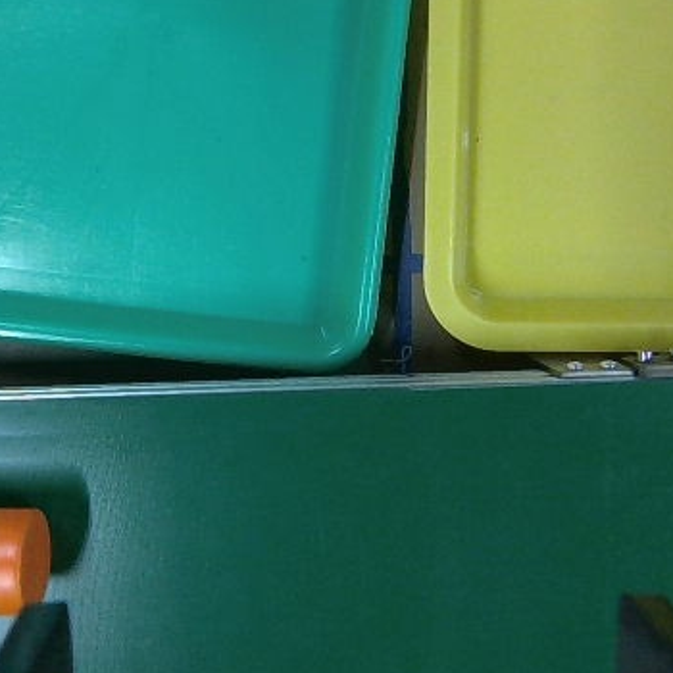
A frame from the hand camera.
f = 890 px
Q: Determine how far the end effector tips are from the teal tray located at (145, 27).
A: 360 mm
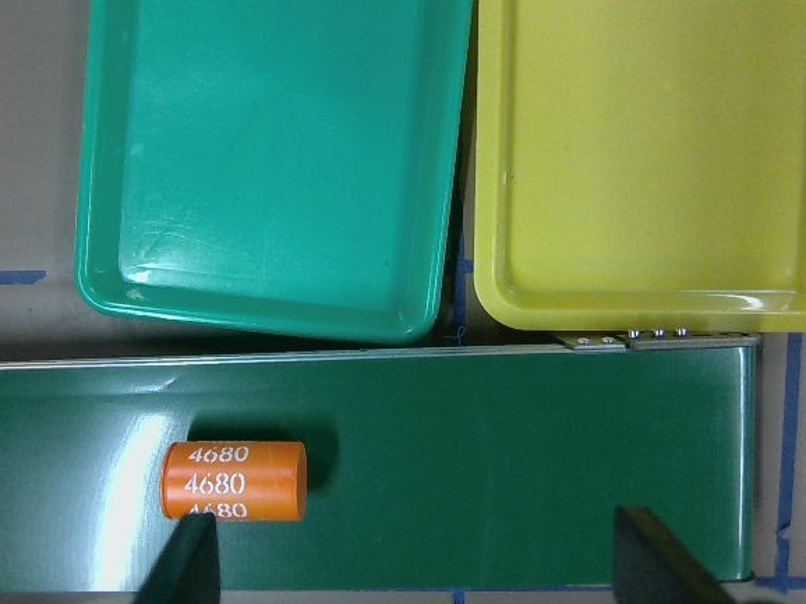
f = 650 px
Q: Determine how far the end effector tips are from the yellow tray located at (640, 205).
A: 362 mm
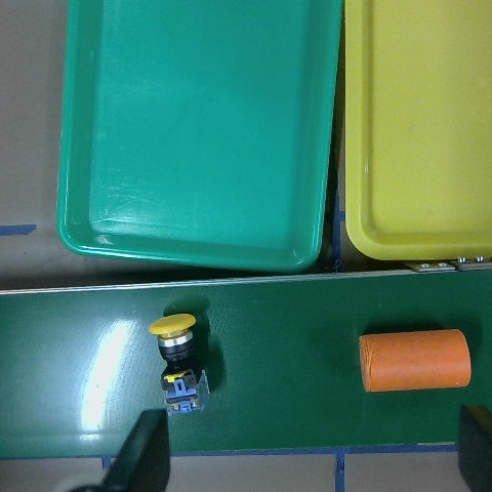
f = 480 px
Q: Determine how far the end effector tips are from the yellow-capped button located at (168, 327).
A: 252 mm
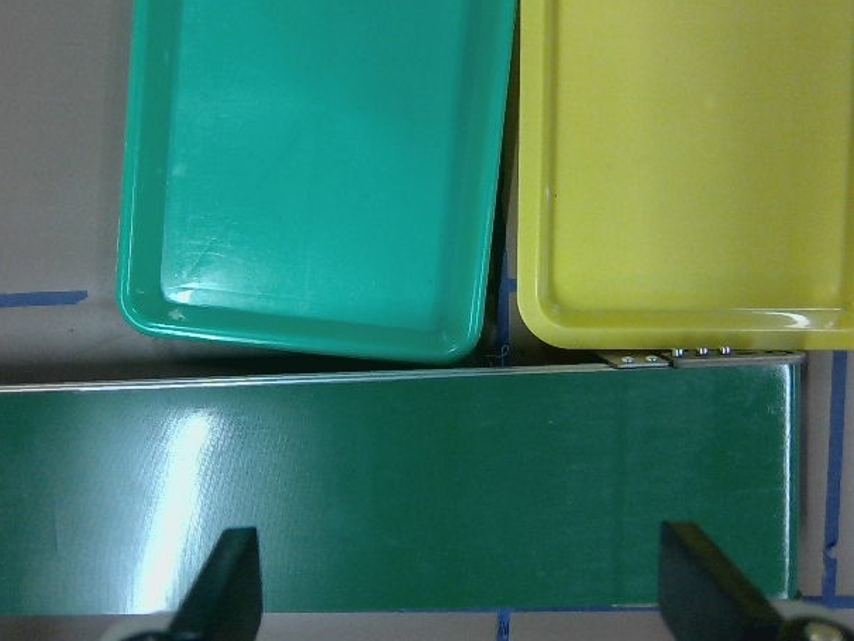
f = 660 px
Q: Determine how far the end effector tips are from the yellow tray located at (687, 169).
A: 374 mm
